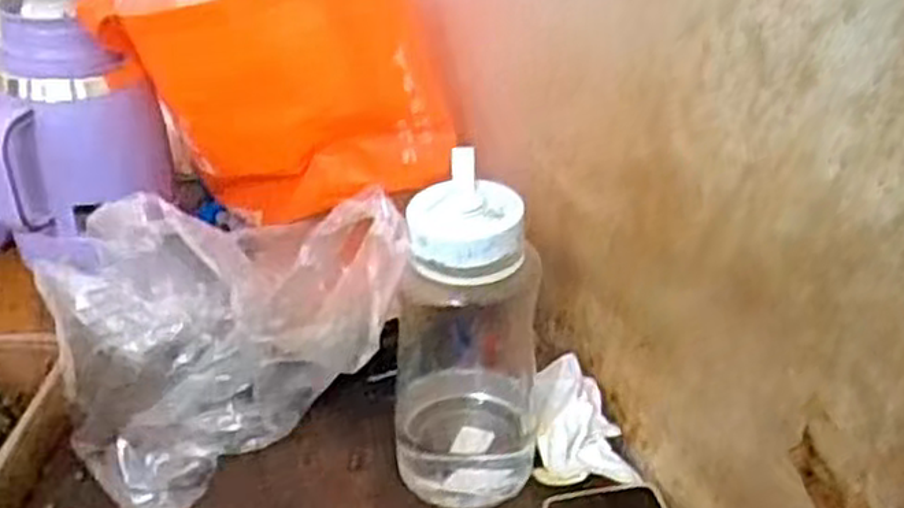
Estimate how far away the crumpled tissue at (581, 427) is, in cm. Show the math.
Endpoints: (571, 352), (571, 484)
Actual size ≈ 9.1 cm
Size in pixels = 484 − 352 = 132 px
Focal length ≈ 960 px
Depth = focal length × actual size / size in pixels = 960 × 9.1 / 132 = 66.2 cm
